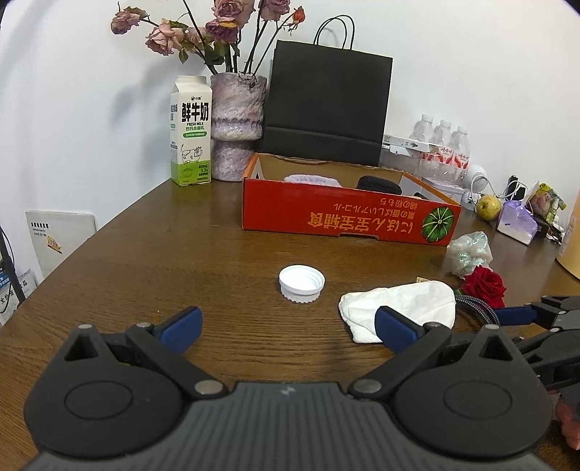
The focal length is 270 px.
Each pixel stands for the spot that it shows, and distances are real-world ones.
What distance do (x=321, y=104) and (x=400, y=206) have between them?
0.298 metres

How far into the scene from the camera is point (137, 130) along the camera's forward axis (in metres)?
0.618

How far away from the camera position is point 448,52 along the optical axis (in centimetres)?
51.8

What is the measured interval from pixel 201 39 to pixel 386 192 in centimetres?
48.4

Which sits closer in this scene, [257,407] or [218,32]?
[257,407]

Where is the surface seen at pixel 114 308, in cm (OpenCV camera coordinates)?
(-15.2, 5.9, 19.5)

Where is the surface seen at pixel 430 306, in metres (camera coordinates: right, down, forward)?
(0.123, 0.057, 0.208)

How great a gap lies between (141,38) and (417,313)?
85.4cm

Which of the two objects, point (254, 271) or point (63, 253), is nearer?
point (254, 271)

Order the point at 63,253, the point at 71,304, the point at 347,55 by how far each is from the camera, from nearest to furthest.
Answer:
the point at 71,304, the point at 347,55, the point at 63,253

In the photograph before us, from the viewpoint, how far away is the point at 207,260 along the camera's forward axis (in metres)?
0.285

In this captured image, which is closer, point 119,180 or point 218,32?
point 218,32

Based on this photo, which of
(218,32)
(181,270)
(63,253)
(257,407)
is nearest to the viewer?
(257,407)

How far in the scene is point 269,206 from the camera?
0.342 m

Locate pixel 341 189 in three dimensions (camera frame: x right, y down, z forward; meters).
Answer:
(0.067, -0.066, 0.334)

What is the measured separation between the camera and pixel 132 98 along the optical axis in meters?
0.576

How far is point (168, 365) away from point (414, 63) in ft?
2.596

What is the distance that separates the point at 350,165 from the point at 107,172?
27.11 inches

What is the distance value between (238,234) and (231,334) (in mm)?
173

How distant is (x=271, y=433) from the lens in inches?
1.71

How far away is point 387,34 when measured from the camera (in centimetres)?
51.4

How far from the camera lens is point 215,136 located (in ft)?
1.717

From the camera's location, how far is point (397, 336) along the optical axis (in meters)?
0.111
